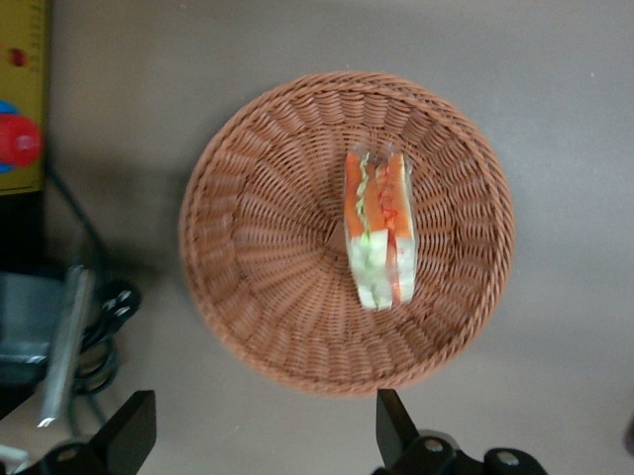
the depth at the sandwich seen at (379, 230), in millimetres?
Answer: Looks like 255 millimetres.
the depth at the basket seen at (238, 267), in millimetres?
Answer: Looks like 388 millimetres.
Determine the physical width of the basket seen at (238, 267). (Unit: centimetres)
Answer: Around 29.2 centimetres, I'd say.
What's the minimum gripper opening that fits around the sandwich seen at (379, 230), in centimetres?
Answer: That'd be about 4.7 centimetres.
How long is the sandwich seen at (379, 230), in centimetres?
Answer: That's around 14.1 centimetres.
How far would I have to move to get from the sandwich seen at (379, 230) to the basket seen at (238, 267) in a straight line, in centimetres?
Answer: I get 18.4 centimetres.
